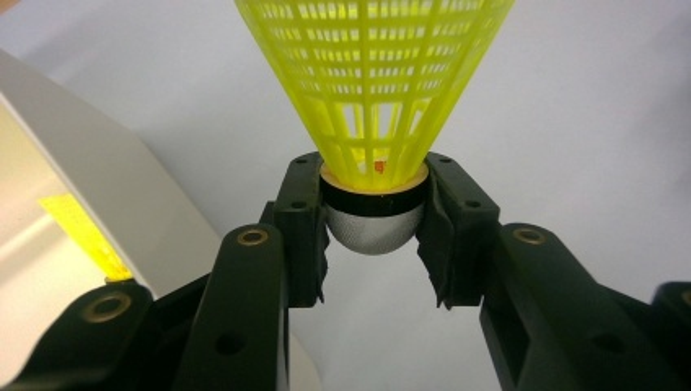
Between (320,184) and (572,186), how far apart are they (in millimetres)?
249

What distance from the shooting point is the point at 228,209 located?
25.3 cm

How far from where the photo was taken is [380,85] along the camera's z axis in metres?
0.068

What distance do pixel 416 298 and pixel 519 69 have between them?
0.645 ft

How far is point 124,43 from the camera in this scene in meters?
0.264

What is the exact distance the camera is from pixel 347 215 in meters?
0.094

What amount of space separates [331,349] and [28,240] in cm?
21.7

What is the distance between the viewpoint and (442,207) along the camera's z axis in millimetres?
90

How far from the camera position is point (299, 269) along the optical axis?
0.273ft

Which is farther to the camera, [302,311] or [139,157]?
[302,311]

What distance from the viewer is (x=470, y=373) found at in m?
0.248

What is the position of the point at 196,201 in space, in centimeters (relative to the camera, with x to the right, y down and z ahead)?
(-10.7, 0.4, 25.2)

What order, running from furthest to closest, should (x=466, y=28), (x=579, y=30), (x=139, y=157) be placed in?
(x=579, y=30) > (x=139, y=157) > (x=466, y=28)

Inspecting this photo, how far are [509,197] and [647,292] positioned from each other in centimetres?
12.4

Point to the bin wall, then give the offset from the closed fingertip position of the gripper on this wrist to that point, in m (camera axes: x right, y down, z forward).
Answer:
(98,196), offset (-0.085, 0.005, 0.006)

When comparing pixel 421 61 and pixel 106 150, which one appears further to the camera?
pixel 106 150

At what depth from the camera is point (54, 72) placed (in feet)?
0.847

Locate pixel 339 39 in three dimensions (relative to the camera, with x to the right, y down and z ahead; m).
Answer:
(-0.001, -0.027, 0.061)
